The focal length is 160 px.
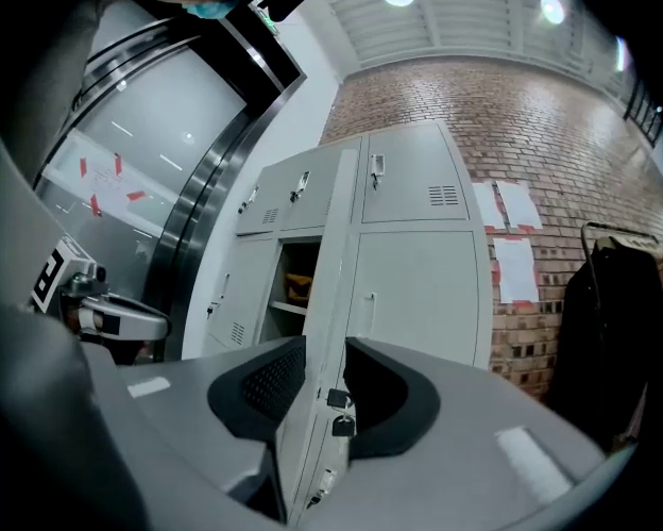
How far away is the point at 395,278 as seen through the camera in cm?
32.9

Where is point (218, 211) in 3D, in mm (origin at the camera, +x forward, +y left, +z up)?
(620, 517, 244)

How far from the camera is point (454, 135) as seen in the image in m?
0.78

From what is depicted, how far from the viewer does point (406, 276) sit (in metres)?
0.32

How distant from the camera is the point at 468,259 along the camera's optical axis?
267 millimetres

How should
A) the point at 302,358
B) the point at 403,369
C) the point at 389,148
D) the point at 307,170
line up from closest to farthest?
the point at 403,369, the point at 302,358, the point at 389,148, the point at 307,170

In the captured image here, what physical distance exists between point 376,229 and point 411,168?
8.87 inches

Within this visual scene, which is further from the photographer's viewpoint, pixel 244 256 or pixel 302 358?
pixel 244 256

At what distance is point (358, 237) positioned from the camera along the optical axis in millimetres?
407

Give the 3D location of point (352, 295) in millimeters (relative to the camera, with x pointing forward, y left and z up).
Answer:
(362, -47, -68)

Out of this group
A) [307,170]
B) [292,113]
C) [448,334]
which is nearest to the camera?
[448,334]

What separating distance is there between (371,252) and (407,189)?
20.3cm

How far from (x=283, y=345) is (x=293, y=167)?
32.01 inches

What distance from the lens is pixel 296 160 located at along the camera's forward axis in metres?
0.71

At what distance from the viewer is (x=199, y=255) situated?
1.836ft

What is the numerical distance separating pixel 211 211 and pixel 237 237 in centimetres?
17.5

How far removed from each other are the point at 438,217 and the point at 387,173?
21.3 centimetres

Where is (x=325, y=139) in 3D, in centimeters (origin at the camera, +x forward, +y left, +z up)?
(143.7, 6.1, 133.3)

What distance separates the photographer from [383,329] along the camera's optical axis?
1.001 feet

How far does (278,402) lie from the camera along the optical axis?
80mm

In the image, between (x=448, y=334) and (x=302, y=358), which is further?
(x=448, y=334)

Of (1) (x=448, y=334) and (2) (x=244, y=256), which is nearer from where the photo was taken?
(1) (x=448, y=334)

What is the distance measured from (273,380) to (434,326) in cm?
29.5
